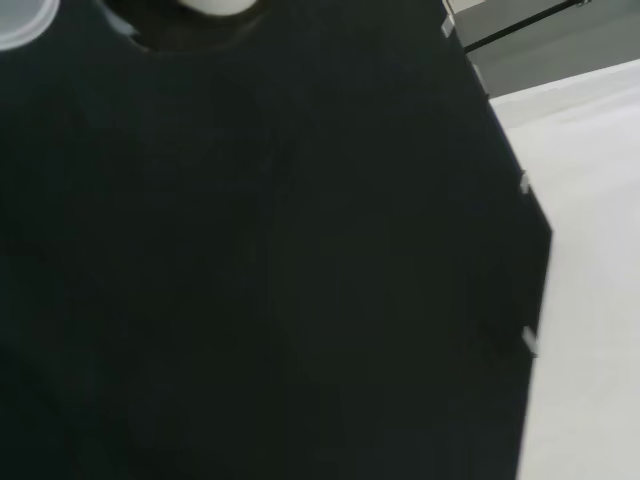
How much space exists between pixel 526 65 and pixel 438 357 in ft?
5.920

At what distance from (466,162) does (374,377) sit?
1.233 ft

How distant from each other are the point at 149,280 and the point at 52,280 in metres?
0.062

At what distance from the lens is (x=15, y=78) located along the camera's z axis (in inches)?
13.48

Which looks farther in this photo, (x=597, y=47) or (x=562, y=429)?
(x=597, y=47)

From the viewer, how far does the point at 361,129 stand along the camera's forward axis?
62.1 cm

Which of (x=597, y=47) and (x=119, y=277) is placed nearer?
(x=119, y=277)

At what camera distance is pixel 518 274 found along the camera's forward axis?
86.7 cm

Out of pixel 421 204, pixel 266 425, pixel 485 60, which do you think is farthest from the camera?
pixel 485 60

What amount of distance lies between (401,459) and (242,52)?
37.9 cm

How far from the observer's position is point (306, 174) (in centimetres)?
53.3

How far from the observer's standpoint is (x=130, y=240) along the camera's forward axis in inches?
14.92

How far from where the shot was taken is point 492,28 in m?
2.233

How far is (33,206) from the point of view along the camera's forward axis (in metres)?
0.336

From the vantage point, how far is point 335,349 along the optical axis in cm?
51.3

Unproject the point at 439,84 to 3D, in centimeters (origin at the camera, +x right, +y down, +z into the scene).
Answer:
(15.1, -20.3, 79.5)

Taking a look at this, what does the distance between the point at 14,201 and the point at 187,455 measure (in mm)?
180

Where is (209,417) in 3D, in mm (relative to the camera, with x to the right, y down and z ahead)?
(-73, 114, 397)

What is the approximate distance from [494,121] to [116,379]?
73.1cm

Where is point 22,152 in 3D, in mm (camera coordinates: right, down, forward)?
(-164, -49, 338)

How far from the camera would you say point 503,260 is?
83.5cm

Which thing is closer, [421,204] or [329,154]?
[329,154]

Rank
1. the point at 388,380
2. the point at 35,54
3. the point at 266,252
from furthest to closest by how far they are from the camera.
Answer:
the point at 388,380
the point at 266,252
the point at 35,54
